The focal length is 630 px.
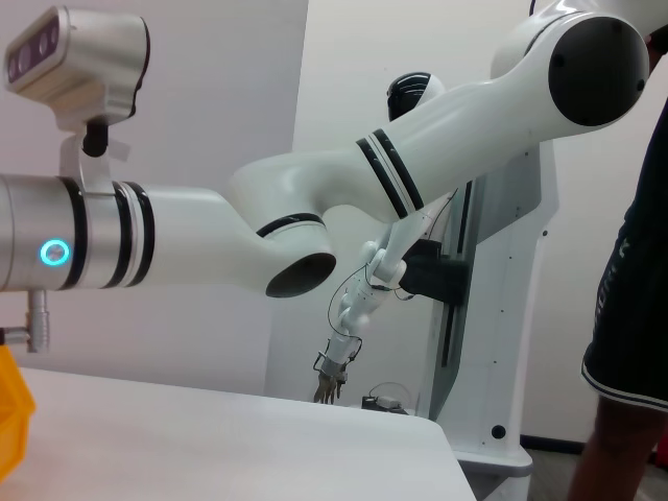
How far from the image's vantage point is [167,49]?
73.9 cm

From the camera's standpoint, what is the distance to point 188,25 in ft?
2.421

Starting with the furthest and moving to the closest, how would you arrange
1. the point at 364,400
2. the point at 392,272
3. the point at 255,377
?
1. the point at 364,400
2. the point at 392,272
3. the point at 255,377

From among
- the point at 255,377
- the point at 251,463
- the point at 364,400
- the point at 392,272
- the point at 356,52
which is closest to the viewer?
the point at 251,463

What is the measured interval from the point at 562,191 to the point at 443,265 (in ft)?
3.305

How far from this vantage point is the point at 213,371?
764 mm

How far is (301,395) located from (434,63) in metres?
1.432

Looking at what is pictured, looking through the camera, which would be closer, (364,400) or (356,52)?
(364,400)

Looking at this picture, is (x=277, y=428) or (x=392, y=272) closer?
(x=277, y=428)

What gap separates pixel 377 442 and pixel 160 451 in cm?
20.5

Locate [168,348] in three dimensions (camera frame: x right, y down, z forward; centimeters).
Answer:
(-18.8, 11.2, 76.0)

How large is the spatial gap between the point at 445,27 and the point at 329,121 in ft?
1.882

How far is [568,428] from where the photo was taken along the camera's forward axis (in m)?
2.797

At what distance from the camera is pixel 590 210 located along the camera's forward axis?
2.684 meters

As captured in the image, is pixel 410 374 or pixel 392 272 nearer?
pixel 392 272

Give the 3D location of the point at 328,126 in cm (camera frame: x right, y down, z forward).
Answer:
(0.5, -50.6, 253.0)

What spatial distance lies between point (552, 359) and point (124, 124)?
2.423 m

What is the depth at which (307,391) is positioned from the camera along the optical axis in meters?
2.603

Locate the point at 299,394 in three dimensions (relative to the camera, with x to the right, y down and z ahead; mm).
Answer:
(-114, 575, 2603)

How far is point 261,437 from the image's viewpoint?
0.596 meters

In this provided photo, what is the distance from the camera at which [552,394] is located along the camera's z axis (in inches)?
109.27

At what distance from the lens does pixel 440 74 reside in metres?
2.512

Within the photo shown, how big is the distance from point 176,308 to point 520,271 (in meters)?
1.394
